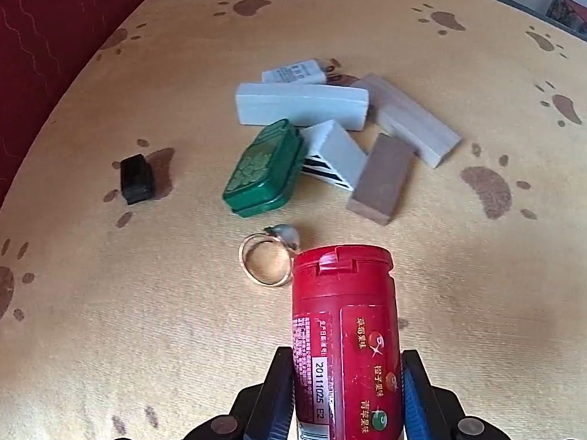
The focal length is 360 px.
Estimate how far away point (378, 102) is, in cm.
24.2
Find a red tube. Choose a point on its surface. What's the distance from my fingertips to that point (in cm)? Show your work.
Where the fingertips would meet: pixel (344, 358), depth ≈ 13.1 cm
Red tube: pixel (345, 331), depth ≈ 9.9 cm
Forward = object depth - fingertip depth = 9.9 - 13.1 = -3.2 cm
Right of the fingertips ≈ 0.0 cm
Down from the fingertips ≈ -1.6 cm
Distance = sqrt(forward^2 + right^2 + down^2) = sqrt((-3.2)^2 + 0.0^2 + (-1.6)^2) = 3.6 cm
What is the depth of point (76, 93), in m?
0.24
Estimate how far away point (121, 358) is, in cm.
17.6
